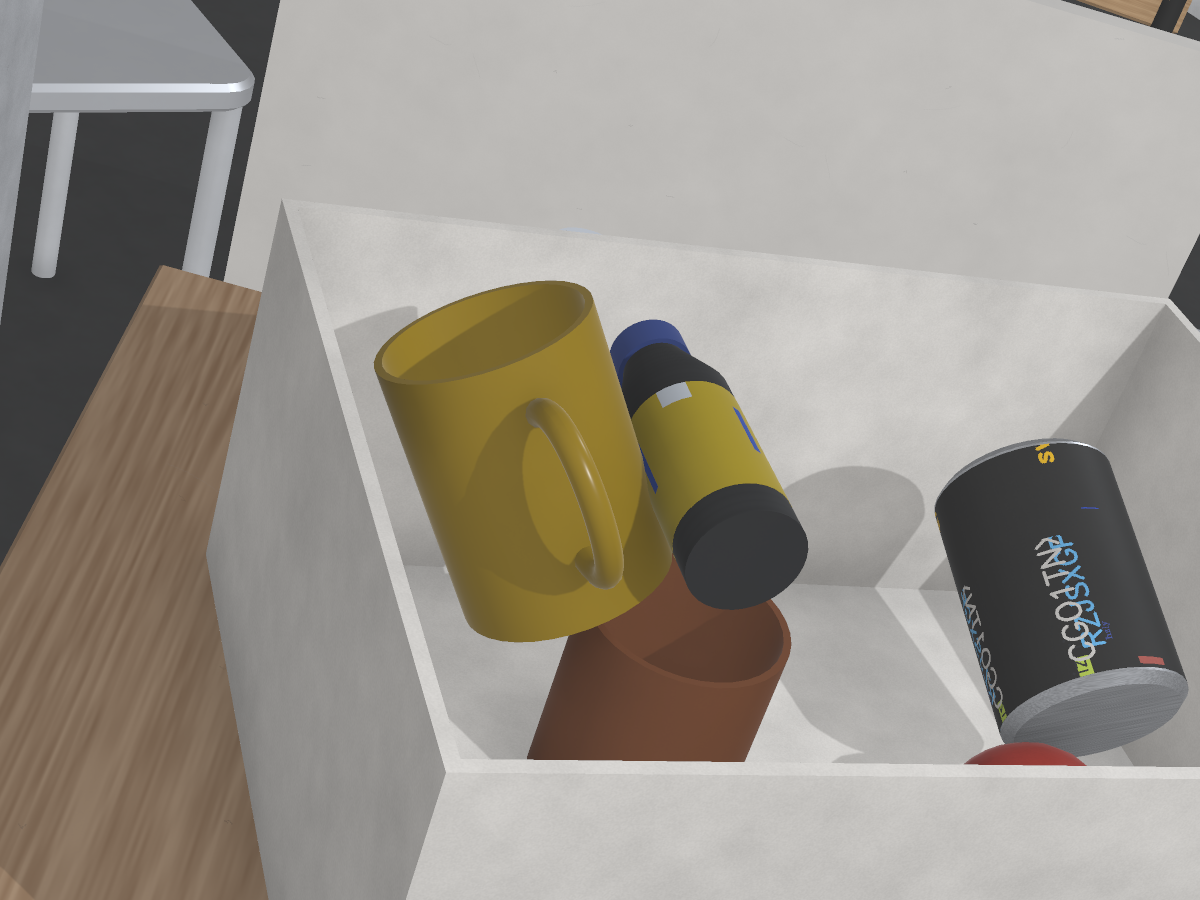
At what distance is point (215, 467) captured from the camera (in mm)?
905

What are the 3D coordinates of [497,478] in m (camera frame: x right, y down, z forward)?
(-0.035, 0.010, 0.699)

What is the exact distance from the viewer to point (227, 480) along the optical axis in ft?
2.697

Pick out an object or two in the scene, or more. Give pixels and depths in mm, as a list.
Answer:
- mug (521, 458): 696 mm

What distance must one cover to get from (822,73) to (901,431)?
1.598 ft

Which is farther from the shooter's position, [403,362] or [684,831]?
[403,362]

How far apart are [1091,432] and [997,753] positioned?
0.705 feet

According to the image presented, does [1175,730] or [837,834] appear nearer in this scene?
[837,834]

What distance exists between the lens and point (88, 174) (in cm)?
269.4

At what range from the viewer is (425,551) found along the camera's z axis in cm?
87.8

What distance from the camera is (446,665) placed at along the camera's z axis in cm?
83.2

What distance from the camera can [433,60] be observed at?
1347 mm

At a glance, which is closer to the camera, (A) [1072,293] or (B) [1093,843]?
(B) [1093,843]

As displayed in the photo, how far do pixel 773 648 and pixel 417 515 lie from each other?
17.6cm

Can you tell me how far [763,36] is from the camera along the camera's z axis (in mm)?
1324

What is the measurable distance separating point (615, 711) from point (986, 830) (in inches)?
6.71

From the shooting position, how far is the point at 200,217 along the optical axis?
80.96 inches

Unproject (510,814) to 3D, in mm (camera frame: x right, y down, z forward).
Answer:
(-24, 98, 551)
